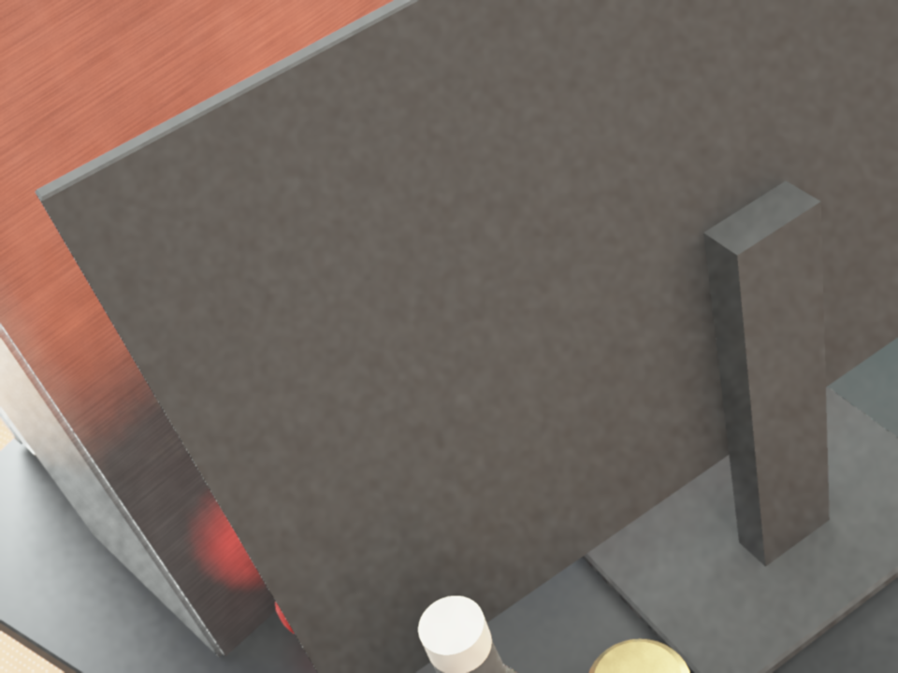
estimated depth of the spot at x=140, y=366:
19.1 inches
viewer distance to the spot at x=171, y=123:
17.4 inches
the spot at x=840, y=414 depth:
33.9 inches
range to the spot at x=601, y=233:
23.0 inches
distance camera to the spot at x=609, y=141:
21.9 inches
